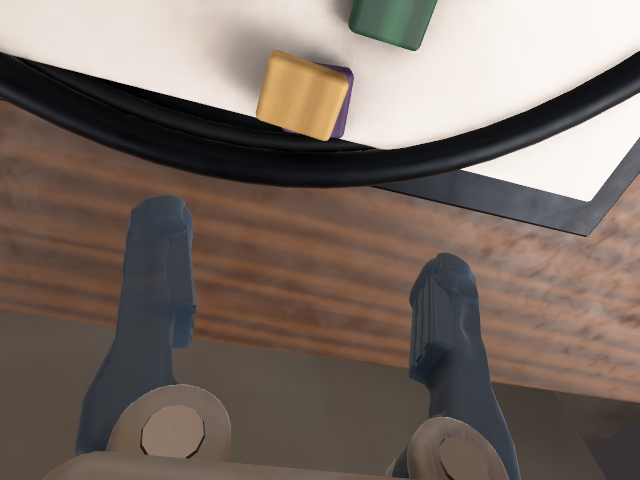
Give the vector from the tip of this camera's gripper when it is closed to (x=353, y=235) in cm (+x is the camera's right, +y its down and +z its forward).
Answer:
(4.4, -0.9, 33.8)

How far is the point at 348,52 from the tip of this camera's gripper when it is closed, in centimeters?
25.4

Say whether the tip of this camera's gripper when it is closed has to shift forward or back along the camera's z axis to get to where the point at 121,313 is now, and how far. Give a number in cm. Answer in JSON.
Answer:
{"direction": "back", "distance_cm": 4.7}

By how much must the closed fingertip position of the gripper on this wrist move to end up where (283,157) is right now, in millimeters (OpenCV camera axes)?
(-32, -83, 239)

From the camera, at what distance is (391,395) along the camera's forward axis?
1490 mm

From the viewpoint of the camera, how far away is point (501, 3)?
0.988 ft

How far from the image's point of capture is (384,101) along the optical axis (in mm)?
341

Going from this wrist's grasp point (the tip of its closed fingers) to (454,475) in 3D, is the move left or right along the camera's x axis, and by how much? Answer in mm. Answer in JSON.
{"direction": "right", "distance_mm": 26}

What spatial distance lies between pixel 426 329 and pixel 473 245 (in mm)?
411

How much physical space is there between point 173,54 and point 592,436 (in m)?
3.029

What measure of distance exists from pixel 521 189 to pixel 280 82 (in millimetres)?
297

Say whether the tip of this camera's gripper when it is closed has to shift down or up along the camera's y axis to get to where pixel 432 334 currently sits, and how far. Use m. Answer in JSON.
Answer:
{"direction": "down", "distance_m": 0.020}

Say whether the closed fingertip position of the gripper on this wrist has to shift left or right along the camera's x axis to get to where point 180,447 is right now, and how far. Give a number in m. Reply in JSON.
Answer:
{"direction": "left", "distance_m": 0.018}

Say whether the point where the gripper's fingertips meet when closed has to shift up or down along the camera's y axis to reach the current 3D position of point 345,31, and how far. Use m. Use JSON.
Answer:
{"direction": "up", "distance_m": 0.174}

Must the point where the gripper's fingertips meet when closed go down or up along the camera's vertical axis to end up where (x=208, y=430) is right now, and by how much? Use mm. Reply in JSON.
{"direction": "down", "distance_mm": 27}

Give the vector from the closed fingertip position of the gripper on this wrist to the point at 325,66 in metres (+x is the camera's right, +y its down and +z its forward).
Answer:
(0.008, -0.145, 0.185)

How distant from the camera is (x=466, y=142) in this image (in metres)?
0.356

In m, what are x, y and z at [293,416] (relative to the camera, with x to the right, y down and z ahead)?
(-0.092, 0.612, 1.311)

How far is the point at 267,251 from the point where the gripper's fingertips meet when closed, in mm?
352

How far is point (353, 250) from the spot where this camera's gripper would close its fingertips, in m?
0.354
